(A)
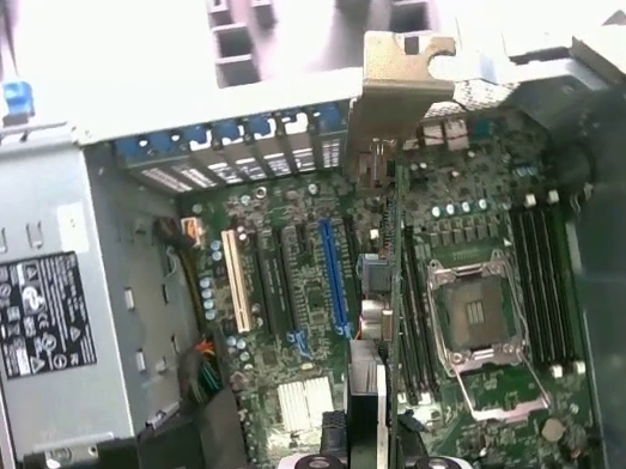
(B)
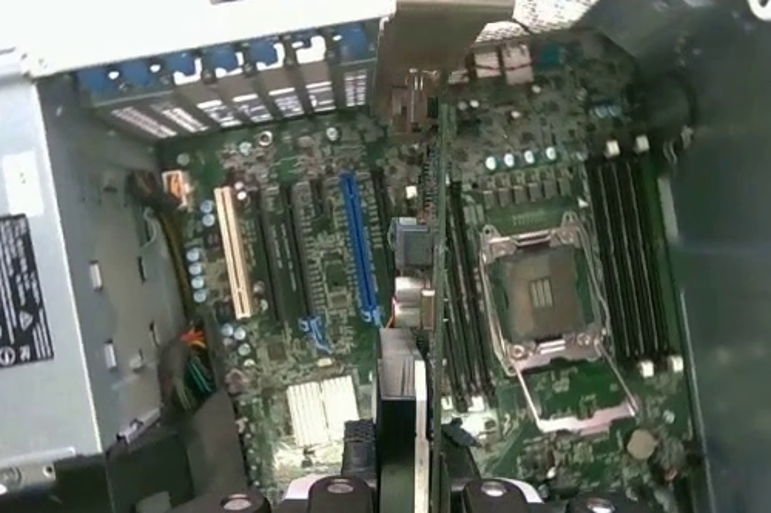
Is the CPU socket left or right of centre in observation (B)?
right
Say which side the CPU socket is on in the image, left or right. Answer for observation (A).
right
